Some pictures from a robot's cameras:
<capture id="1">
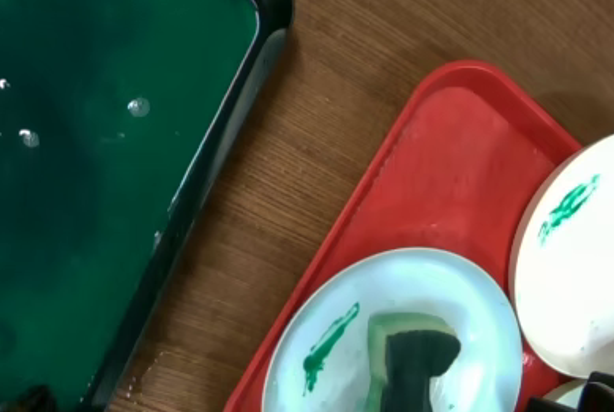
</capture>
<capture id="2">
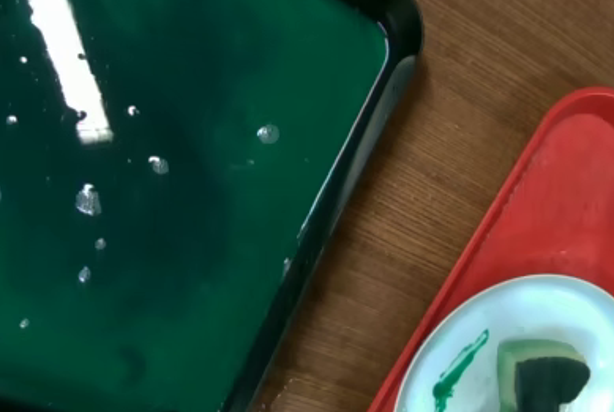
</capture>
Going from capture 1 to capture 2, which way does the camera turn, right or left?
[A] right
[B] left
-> B
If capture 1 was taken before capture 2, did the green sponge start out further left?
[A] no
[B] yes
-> B
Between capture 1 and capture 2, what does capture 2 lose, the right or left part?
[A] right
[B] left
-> A
